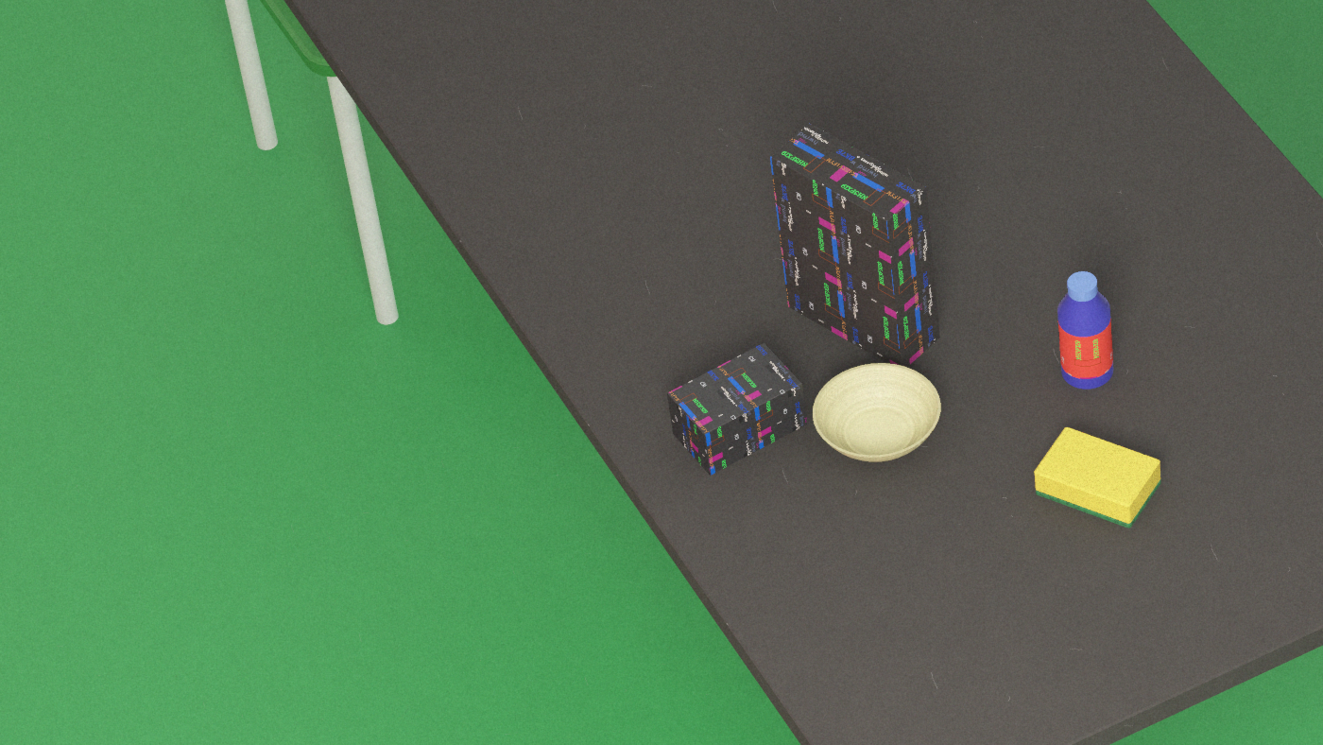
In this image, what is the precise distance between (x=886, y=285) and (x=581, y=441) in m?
1.188

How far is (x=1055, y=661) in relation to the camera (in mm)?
4917

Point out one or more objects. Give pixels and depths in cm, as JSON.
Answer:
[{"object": "bottle", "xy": [1085, 334], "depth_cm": 510.2}, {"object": "bowl", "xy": [876, 411], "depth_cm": 516.3}]

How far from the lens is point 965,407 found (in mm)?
5160

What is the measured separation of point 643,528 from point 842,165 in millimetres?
1126

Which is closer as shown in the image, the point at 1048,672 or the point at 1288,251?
the point at 1048,672

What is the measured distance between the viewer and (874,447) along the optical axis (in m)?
5.130

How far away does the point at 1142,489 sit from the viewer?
16.466 ft

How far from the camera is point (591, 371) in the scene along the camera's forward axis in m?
5.250

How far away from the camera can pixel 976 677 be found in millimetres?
4913

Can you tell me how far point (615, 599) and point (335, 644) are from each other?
1.120ft

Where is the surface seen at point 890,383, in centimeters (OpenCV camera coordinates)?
(23.5, 1.1, 516.5)

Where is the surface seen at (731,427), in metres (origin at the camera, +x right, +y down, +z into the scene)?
(0.071, 0.056, 5.104)

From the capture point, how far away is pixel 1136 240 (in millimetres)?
5299

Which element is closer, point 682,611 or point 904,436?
point 904,436

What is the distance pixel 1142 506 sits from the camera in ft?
16.522

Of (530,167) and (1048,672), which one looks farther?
(530,167)

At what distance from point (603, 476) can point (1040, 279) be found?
41.90 inches
